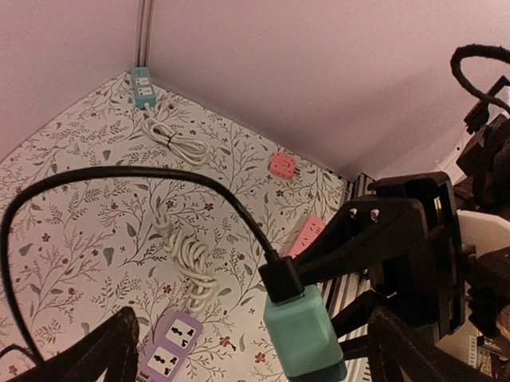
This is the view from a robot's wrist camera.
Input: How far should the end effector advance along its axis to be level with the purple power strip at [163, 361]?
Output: 116 millimetres
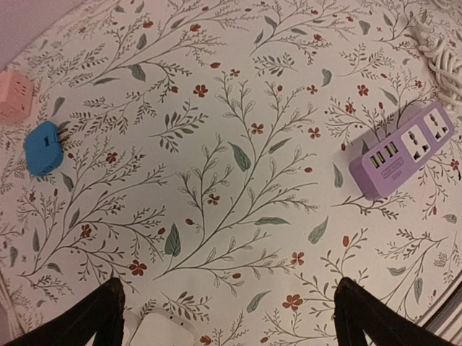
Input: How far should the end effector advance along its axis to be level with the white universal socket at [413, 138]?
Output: 148 millimetres
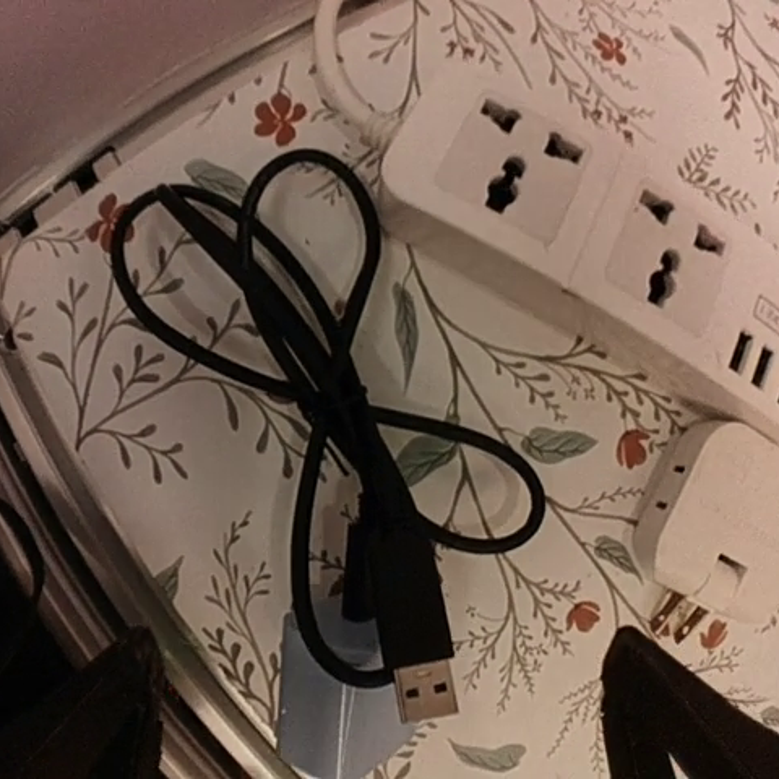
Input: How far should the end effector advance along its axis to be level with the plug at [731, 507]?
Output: 55 millimetres
